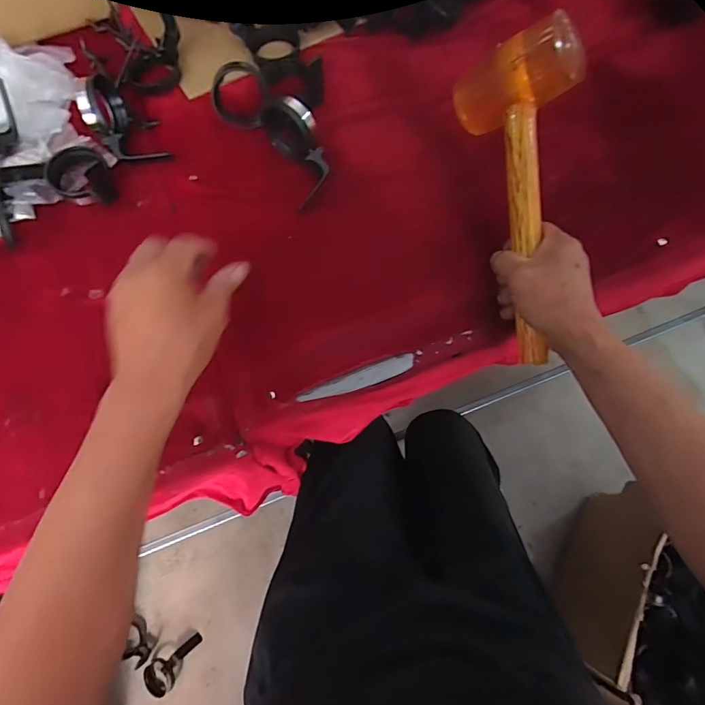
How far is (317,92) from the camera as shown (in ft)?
1.791

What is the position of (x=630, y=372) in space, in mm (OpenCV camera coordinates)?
(232, 17, 353)

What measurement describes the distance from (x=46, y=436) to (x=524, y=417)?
1.054 meters

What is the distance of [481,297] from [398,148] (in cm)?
22.8

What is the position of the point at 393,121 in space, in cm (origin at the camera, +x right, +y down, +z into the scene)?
(5.3, -29.9, 54.6)

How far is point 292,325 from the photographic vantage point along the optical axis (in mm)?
476

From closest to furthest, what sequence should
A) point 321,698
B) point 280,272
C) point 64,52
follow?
point 321,698 < point 280,272 < point 64,52

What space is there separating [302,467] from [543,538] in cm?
74.5

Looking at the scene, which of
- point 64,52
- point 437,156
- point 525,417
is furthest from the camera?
point 525,417

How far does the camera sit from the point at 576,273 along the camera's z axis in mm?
389

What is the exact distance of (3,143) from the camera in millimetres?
549

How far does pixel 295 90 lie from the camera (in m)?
0.552

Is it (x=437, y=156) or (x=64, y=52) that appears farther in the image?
(x=64, y=52)

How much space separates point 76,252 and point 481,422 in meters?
1.093

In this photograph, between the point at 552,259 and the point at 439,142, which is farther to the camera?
the point at 439,142

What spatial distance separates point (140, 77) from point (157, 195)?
0.663 ft

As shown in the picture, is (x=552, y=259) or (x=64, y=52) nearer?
(x=552, y=259)

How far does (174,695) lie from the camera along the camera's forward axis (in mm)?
917

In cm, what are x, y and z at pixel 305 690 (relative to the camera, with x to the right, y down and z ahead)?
(-4.5, 32.4, 40.8)

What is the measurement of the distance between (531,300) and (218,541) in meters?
0.930

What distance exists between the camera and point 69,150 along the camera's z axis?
53.6 cm

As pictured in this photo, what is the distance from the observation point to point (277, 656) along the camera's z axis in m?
0.462

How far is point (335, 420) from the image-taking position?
491mm
